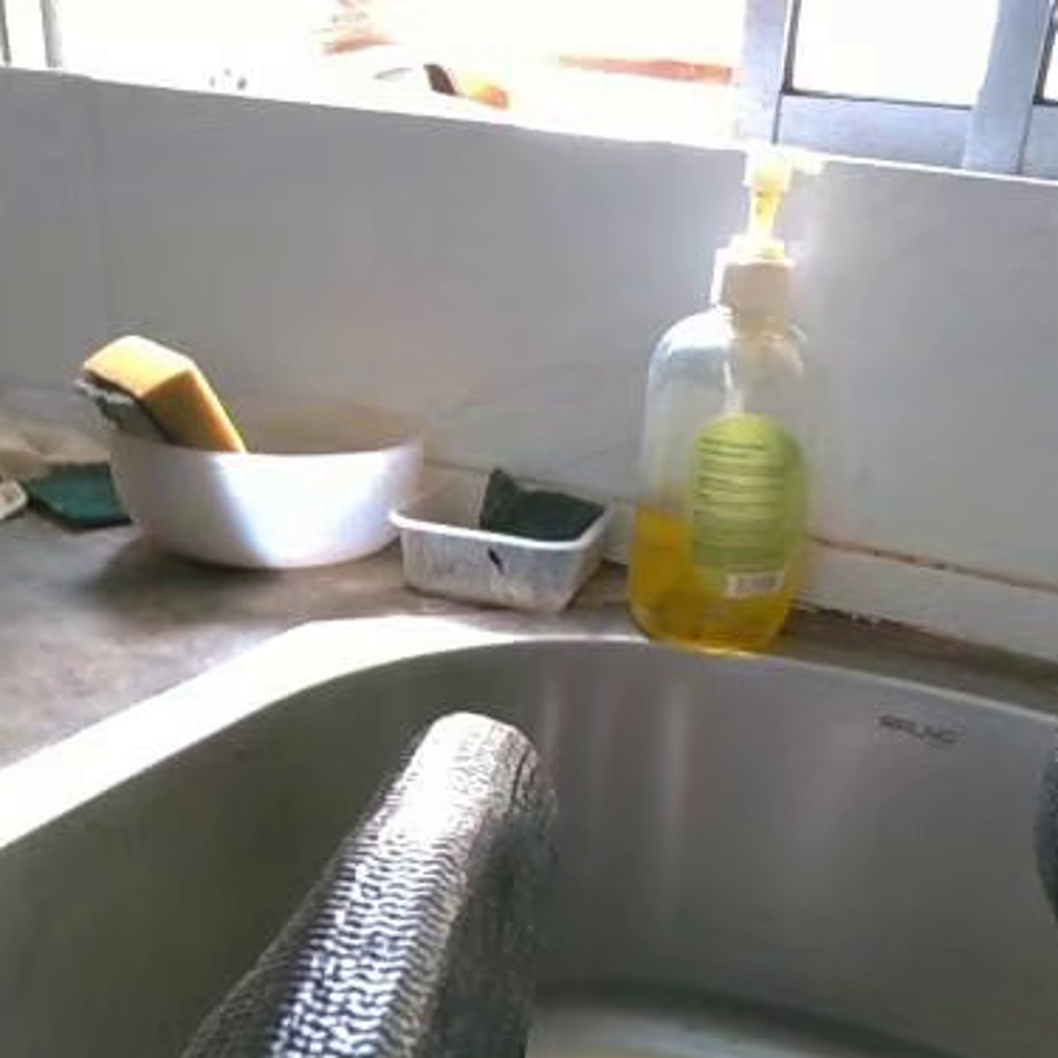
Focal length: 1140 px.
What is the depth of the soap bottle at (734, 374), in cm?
43.4
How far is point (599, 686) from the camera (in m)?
0.464
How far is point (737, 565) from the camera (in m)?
0.453
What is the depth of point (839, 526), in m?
0.505
